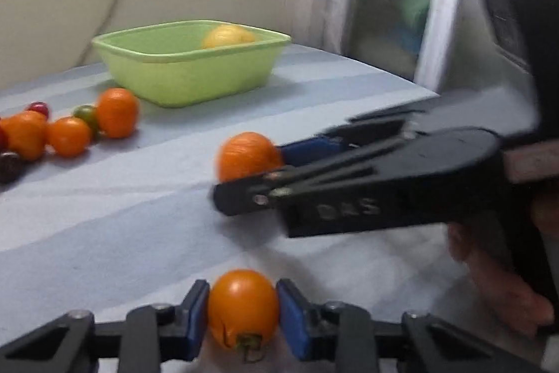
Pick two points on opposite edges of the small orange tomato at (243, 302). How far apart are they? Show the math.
Real size ≈ 3.3 cm
Opposite edges: (243, 268), (243, 359)
Size in the image = 359 - 268 = 91 px
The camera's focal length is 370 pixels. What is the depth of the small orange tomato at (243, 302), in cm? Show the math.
Distance = focal length × real size / size in the image = 370 × 3.3 / 91 = 13.4 cm
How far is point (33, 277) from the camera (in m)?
0.159
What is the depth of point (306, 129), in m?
0.300
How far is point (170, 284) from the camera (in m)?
0.168
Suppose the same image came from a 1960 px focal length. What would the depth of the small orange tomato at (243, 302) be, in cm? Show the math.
Distance = focal length × real size / size in the image = 1960 × 3.3 / 91 = 71.1 cm
